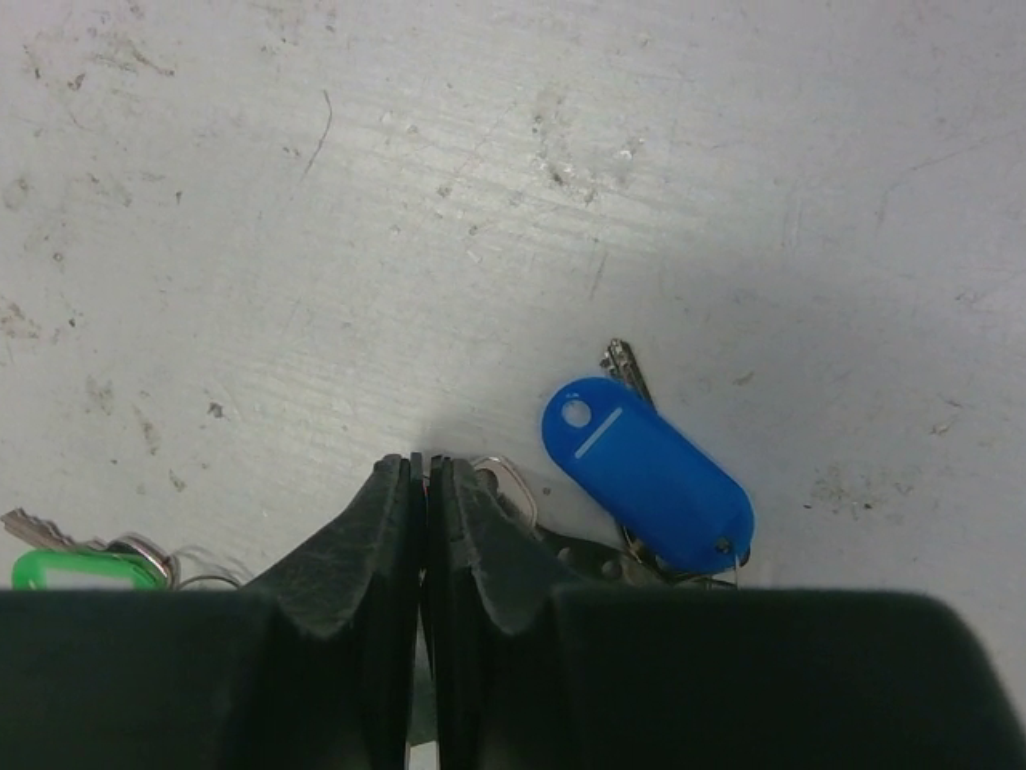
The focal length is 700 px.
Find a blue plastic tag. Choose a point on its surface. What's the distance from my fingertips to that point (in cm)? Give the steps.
Where the fingertips would meet: at (425, 469), depth ≈ 14.9 cm
Blue plastic tag: at (635, 464), depth ≈ 14.1 cm
Forward = object depth - fingertip depth = 14.1 - 14.9 = -0.8 cm
Right of the fingertips ≈ 4.3 cm
Down from the fingertips ≈ -0.2 cm
Distance = sqrt(forward^2 + right^2 + down^2) = sqrt((-0.8)^2 + 4.3^2 + (-0.2)^2) = 4.4 cm
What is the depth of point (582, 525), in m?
0.152
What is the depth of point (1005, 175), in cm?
12.5
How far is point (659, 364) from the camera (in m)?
0.144
